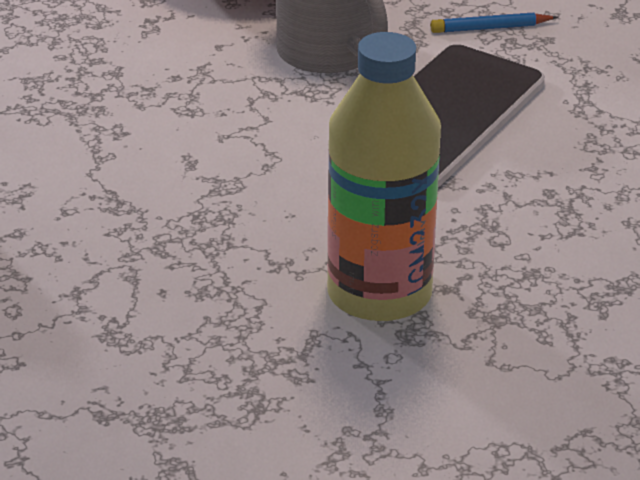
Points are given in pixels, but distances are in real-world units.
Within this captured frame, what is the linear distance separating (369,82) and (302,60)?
0.28 metres

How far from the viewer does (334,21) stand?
1260 mm

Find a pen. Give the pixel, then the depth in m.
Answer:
(488,22), 1.323 m

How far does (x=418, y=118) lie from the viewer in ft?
3.32

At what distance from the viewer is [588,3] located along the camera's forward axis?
1.36 meters

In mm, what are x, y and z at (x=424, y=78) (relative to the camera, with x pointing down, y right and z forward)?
(-105, 68, 1263)

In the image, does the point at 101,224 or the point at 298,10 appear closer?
the point at 101,224

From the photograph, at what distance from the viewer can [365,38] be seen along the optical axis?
1011 mm

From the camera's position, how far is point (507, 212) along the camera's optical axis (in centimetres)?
115.8

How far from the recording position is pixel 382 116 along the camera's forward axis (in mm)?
1007

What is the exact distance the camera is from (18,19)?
1.34 meters

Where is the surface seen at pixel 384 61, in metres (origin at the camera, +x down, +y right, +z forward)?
(-0.091, 0.033, 0.993)

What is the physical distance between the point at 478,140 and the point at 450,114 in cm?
3.2

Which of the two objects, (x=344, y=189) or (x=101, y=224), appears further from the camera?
(x=101, y=224)

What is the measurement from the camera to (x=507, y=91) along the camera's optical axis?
4.104ft

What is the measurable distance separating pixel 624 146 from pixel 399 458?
322mm

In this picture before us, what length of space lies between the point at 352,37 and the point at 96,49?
0.17 meters

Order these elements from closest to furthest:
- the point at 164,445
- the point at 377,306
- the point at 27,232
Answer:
1. the point at 164,445
2. the point at 377,306
3. the point at 27,232
